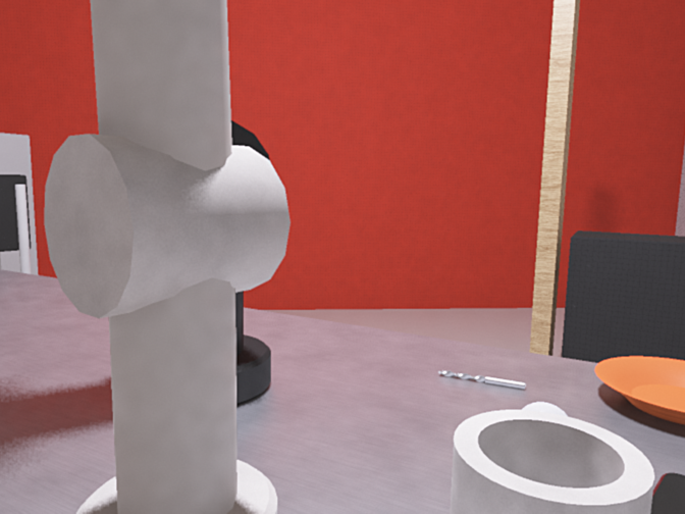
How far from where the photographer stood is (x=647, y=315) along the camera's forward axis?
1603 mm

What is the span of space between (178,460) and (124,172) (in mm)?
126

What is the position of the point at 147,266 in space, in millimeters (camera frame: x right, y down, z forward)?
(-73, 4, 198)

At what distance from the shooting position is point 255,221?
0.23 metres

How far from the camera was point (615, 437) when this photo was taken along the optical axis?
310 millimetres

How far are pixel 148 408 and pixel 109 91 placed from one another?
13.3 cm

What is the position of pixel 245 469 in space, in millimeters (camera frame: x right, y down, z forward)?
(-54, 117, 292)

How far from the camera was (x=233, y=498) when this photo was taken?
0.853ft

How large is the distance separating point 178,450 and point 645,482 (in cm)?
22.6

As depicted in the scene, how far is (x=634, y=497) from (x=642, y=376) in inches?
12.30

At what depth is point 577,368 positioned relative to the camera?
56.6cm

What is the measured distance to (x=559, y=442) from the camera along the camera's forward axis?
328mm

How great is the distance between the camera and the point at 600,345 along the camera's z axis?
1.67m

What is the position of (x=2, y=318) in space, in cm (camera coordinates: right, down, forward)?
(-46.4, 8.4, 72.1)

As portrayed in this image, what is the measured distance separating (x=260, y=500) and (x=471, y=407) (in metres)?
0.25

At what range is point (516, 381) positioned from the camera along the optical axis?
1.664 ft

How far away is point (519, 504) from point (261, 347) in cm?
30.2

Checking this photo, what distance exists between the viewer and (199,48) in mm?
216
